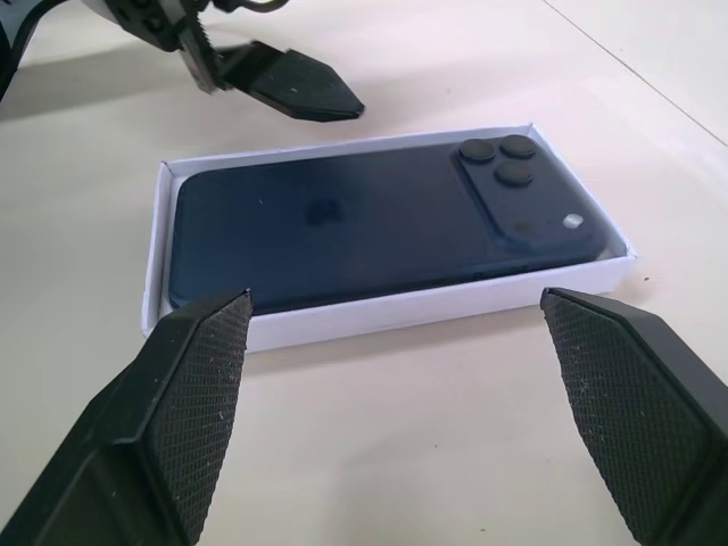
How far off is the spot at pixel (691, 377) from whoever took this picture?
That's 6.3 centimeters.
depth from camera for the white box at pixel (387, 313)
Depth: 16.7 centimeters.
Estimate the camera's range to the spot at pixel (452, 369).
It's 16.6 centimeters away.
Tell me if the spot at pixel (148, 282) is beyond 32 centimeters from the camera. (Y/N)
N
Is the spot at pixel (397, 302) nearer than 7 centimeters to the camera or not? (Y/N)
N
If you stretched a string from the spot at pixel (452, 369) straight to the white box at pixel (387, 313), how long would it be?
It's about 3.2 centimeters.
